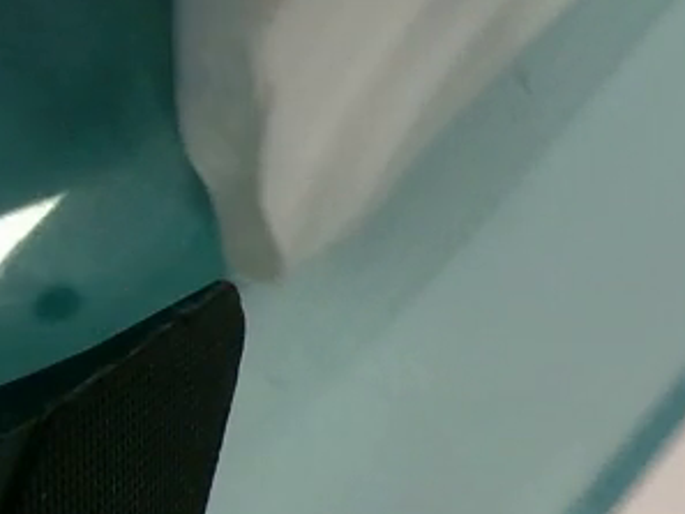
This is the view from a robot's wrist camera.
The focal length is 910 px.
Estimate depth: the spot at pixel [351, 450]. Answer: I'd say 24.2 centimeters.
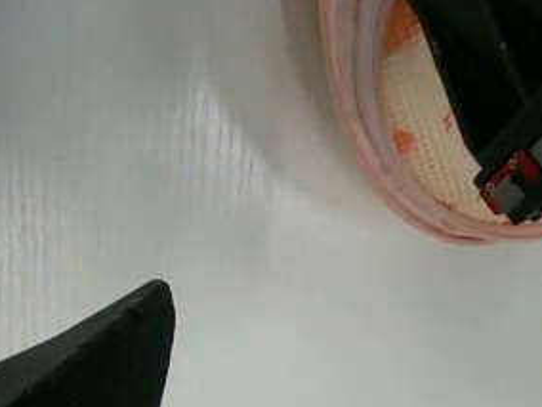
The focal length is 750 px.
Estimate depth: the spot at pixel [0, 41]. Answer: I'd say 20.4 centimeters.
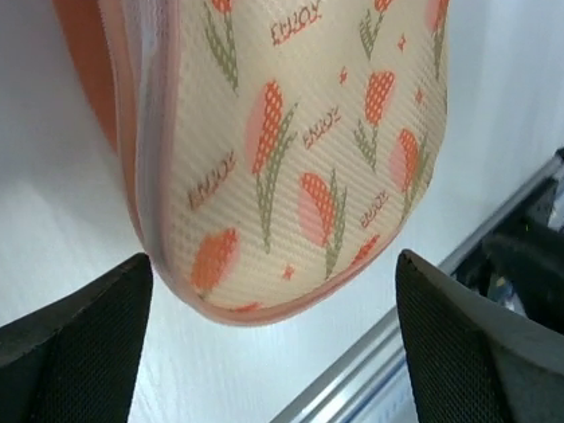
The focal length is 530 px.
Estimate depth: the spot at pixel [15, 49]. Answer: I'd say 14.4 centimeters.
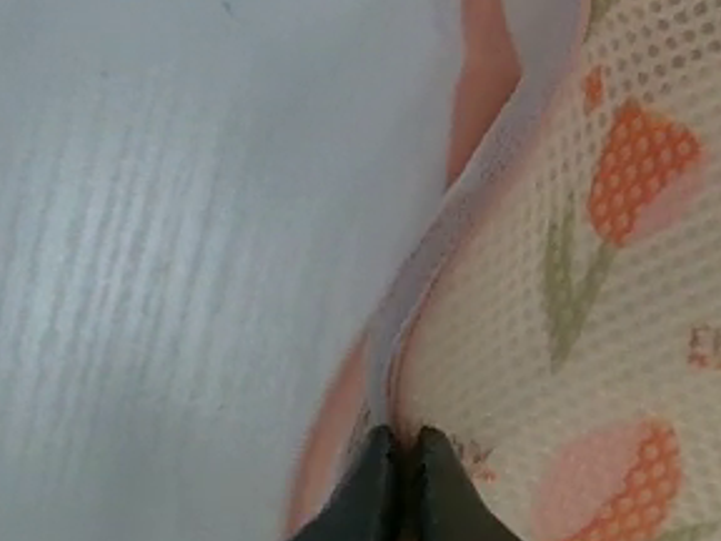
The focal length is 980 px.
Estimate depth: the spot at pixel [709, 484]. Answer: I'd say 15.6 centimeters.
